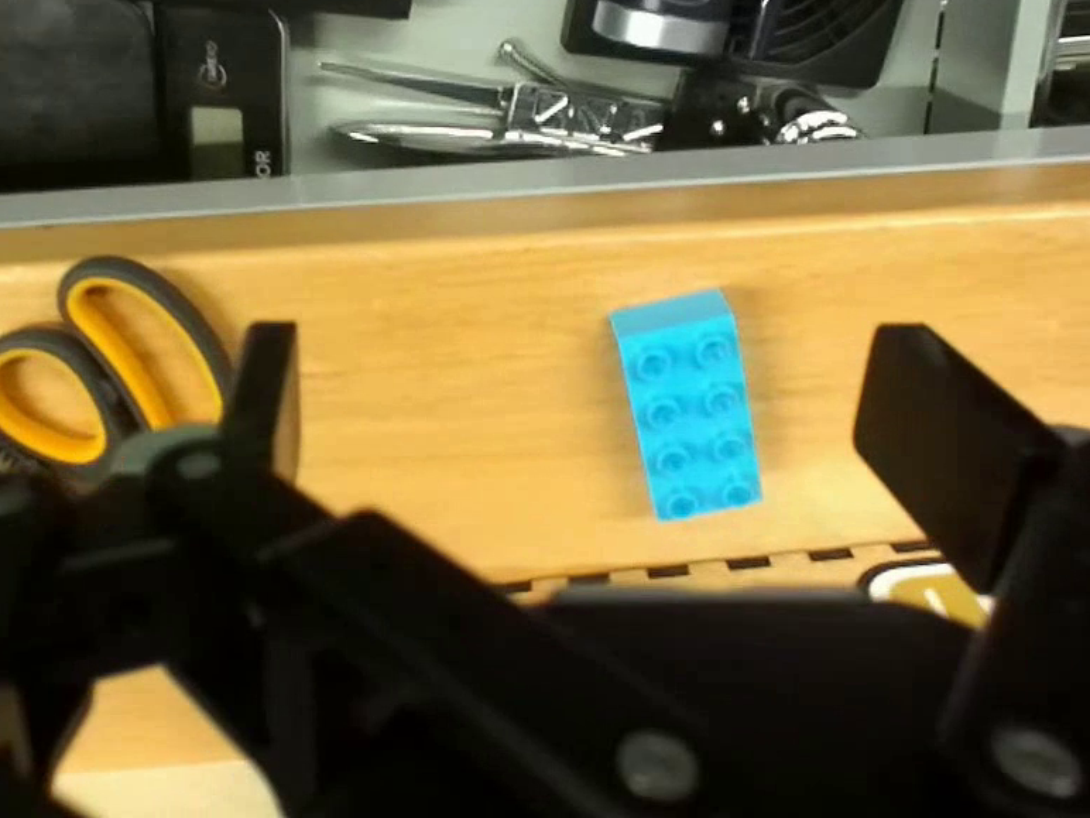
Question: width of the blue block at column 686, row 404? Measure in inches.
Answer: 1.4

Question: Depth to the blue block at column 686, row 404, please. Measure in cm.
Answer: 31.2

